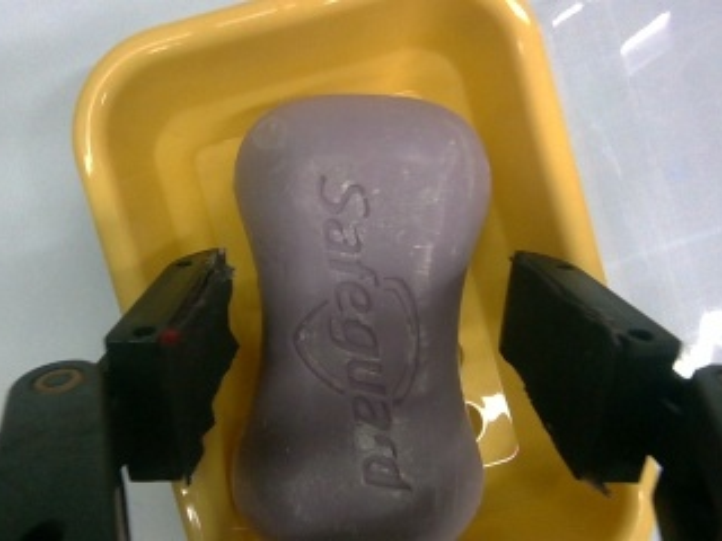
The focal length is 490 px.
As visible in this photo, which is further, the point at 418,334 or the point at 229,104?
the point at 229,104

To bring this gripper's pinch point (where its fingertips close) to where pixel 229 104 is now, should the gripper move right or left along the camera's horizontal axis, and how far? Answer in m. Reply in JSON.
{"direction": "left", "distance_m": 0.030}

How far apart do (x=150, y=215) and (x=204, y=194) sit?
1.7cm

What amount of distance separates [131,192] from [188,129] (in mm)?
23

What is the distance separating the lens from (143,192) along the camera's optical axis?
0.315 ft

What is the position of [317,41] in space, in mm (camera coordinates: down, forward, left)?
(-46, 98, 9)

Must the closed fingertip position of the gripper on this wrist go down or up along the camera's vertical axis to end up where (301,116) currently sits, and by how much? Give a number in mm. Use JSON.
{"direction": "up", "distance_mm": 33}

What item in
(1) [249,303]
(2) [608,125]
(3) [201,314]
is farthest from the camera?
(2) [608,125]

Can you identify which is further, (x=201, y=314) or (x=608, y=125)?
(x=608, y=125)

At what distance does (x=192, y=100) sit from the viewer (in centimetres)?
10.2

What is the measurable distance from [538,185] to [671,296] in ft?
0.21

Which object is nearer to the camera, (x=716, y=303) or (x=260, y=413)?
(x=260, y=413)

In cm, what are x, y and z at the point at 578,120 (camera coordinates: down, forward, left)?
(-3.9, 13.0, -5.6)

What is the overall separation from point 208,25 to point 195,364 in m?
0.06

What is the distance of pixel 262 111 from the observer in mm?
110

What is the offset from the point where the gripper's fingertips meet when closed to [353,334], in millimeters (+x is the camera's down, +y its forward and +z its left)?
(3, -35, 2)

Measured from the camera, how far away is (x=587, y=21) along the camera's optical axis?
130 mm

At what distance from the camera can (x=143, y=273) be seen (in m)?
0.09

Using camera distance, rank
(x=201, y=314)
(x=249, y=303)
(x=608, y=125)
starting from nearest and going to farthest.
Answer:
1. (x=201, y=314)
2. (x=249, y=303)
3. (x=608, y=125)

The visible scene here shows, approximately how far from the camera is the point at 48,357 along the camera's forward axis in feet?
0.39

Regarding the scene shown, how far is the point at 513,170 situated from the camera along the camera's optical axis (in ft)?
0.34

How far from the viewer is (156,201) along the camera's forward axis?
0.10 meters

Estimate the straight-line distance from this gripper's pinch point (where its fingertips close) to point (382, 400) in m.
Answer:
0.04

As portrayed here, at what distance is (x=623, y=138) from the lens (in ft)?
0.43

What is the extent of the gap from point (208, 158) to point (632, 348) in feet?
0.30

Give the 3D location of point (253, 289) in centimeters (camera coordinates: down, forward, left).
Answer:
(0.4, 10.7, 2.4)

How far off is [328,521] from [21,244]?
0.335 feet
